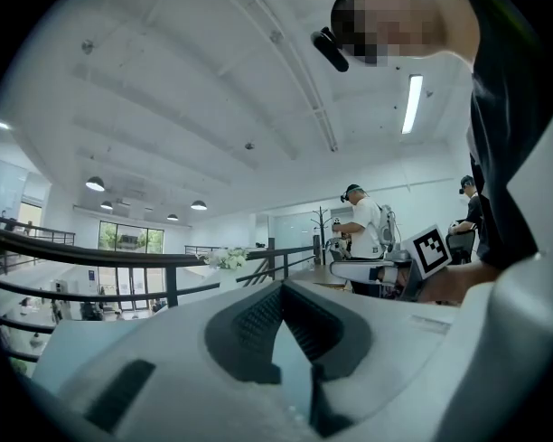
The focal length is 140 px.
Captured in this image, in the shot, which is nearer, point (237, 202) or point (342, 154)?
point (342, 154)

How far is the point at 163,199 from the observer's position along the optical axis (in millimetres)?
5039

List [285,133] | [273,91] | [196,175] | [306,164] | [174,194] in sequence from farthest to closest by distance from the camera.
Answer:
[174,194] → [196,175] → [306,164] → [285,133] → [273,91]

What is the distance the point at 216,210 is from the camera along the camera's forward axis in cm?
547.6

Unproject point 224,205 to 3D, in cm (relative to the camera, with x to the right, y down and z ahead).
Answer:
(-207.1, -60.6, 523.6)

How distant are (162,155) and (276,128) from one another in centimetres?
341.4

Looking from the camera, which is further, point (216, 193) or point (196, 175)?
point (216, 193)

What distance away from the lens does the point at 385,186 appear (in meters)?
2.530

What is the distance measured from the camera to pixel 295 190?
12.250ft

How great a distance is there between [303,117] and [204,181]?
13.650 ft

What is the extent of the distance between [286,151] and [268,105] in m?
1.368

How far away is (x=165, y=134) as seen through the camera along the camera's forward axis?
2519 millimetres

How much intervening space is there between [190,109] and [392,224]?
392.0 cm

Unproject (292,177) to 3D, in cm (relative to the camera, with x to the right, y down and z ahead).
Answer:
(45.7, -126.2, 382.5)

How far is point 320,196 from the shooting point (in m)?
3.334

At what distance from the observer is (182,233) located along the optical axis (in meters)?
6.023

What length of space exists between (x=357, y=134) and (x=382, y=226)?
8.875 ft

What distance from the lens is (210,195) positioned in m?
5.801

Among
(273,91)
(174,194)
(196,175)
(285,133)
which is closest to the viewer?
(273,91)

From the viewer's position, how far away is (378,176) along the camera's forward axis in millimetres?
2626

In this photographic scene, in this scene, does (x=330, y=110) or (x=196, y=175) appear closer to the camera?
(x=330, y=110)

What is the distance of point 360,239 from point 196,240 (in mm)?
6819

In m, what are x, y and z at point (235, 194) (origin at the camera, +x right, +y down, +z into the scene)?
(-1.551, -0.984, 4.977)
